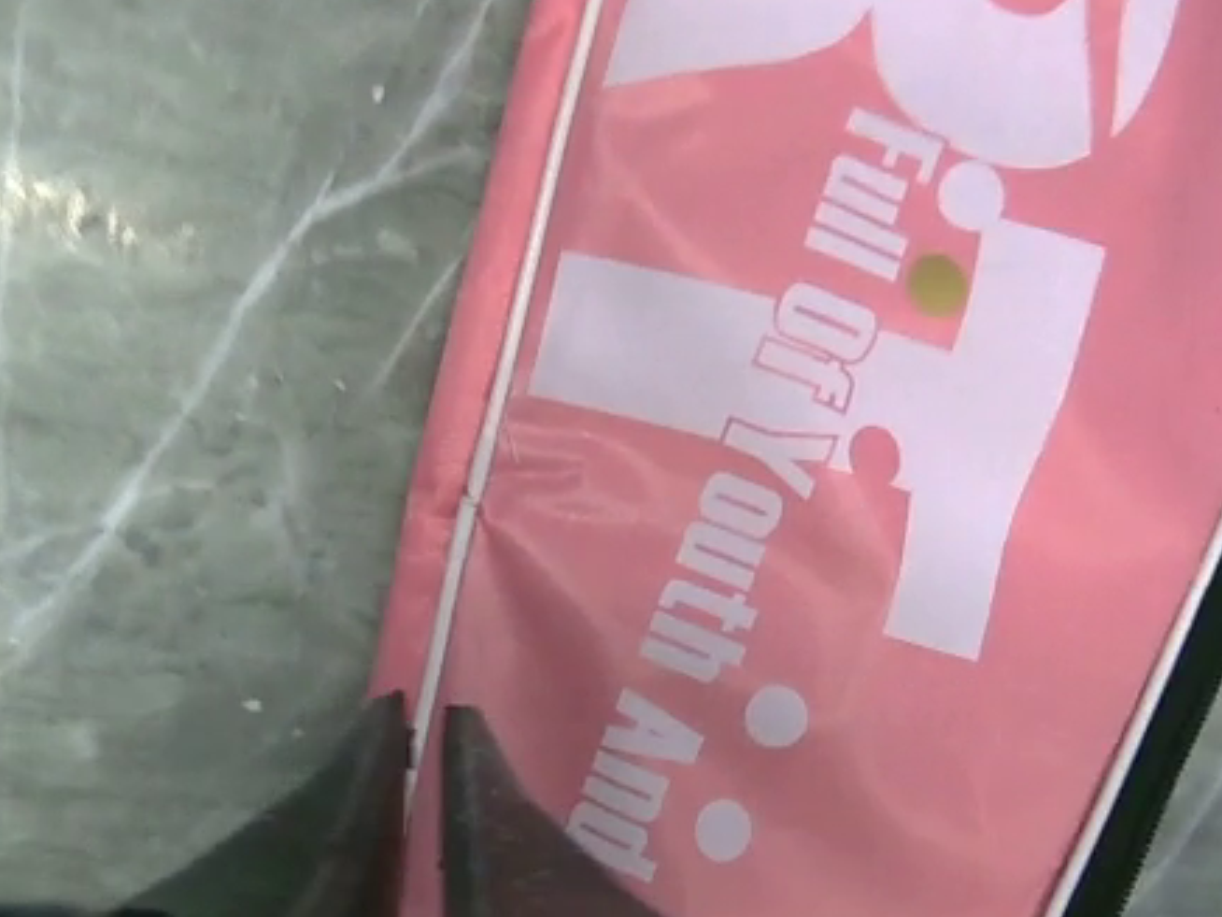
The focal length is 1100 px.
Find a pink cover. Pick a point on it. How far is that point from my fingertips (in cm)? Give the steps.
Where the fingertips would meet: at (426, 724), depth: about 14.9 cm
Pink cover: at (912, 242), depth: about 21.1 cm
Forward = object depth - fingertip depth = 21.1 - 14.9 = 6.2 cm
Right of the fingertips: about 9.2 cm
Down from the fingertips: about -8.6 cm
Total distance = sqrt(forward^2 + right^2 + down^2) = sqrt(6.2^2 + 9.2^2 + (-8.6)^2) = 14.0 cm
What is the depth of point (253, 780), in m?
0.23
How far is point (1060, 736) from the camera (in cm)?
22.3
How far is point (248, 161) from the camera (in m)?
0.21
